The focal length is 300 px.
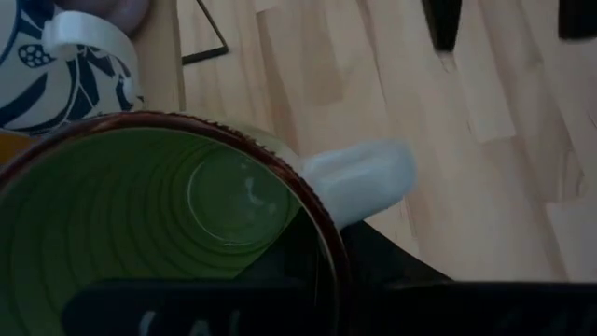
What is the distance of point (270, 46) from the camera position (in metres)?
0.406

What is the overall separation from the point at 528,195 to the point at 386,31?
0.840 ft

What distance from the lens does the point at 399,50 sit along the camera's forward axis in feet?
1.243

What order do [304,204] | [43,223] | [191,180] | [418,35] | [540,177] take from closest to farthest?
[304,204] → [43,223] → [191,180] → [540,177] → [418,35]

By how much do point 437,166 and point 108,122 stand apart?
34.5cm

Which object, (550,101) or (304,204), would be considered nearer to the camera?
(304,204)

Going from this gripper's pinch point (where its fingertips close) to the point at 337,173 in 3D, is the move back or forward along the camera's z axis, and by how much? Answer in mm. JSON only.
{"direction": "back", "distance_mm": 18}

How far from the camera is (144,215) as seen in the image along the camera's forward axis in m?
0.125

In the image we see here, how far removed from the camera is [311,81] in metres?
0.389

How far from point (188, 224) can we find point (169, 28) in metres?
0.198

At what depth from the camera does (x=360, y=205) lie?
0.092 m

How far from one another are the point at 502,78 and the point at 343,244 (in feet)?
1.249

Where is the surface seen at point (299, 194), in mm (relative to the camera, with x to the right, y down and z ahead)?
(0, 6, 73)

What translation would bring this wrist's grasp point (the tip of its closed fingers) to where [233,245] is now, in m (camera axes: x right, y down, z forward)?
(-0.042, 0.017, 0.035)

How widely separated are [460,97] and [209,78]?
32.1 centimetres

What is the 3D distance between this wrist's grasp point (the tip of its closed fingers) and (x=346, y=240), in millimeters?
30

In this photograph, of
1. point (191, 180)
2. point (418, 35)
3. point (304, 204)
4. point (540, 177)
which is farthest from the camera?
point (418, 35)

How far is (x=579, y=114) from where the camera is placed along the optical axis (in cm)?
33.6

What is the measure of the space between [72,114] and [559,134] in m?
0.457

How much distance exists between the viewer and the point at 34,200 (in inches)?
3.46

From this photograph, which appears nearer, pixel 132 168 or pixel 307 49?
pixel 132 168

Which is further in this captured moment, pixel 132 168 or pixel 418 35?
pixel 418 35

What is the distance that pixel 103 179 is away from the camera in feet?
0.341

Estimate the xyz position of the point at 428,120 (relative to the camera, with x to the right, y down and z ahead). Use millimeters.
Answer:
(153, -60, 359)

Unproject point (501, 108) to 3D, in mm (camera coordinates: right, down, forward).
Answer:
(235, -72, 349)

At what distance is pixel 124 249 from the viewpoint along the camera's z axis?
0.389 ft

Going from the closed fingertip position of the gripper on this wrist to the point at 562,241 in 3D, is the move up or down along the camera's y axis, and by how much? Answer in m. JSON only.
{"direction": "down", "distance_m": 0.056}
